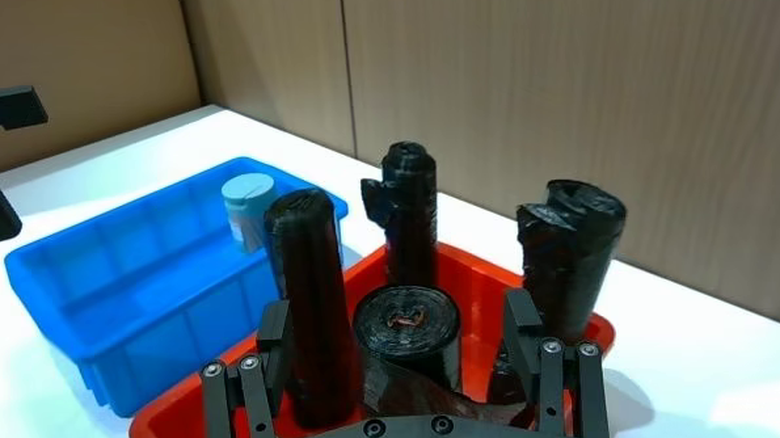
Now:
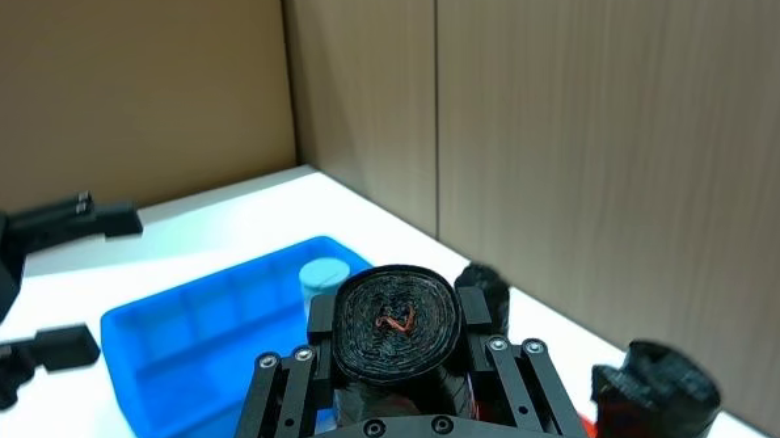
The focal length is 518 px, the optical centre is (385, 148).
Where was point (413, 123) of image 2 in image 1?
[321, 42]
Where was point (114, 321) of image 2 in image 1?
[21, 261]
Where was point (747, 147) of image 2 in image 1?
[633, 16]
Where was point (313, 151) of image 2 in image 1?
[219, 91]
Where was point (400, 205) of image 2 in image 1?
[315, 129]
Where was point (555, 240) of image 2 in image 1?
[468, 136]
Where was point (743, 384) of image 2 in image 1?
[637, 234]
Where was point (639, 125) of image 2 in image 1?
[538, 9]
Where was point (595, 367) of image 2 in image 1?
[520, 207]
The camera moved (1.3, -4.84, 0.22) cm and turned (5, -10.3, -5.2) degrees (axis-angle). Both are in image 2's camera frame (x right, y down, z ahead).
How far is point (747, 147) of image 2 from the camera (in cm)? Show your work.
Same point in image 1: (633, 16)
Lens distortion: small
With the camera's turn undone = (633, 16) rotated by (-5, 10.3, 5.2) degrees = (764, 81)
Shift in y = 81 − 147 = -66 px
Pixels from centre = 81 − 148 = -67 px
Depth = (focal length × move down − pixels from centre × move ahead) ÷ shift = (518 × (-4.84) − (-67) × 0.22) ÷ (-66) = (-2507.12 − (-14.74)) ÷ (-66) = -2492.38 ÷ (-66) = 37.8 cm
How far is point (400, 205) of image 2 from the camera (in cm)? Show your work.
Same point in image 1: (315, 129)
Lens distortion: small
With the camera's turn undone = (315, 129) rotated by (-5, 10.3, 5.2) degrees = (408, 172)
Shift in y = 172 − 205 = -33 px
Pixels from centre = 172 − 148 = 24 px
Depth = (focal length × move down − pixels from centre × move ahead) ÷ shift = (518 × (-4.84) − 24 × 0.22) ÷ (-33) = (-2507.12 − 5.28) ÷ (-33) = -2512.4 ÷ (-33) = 76.1 cm
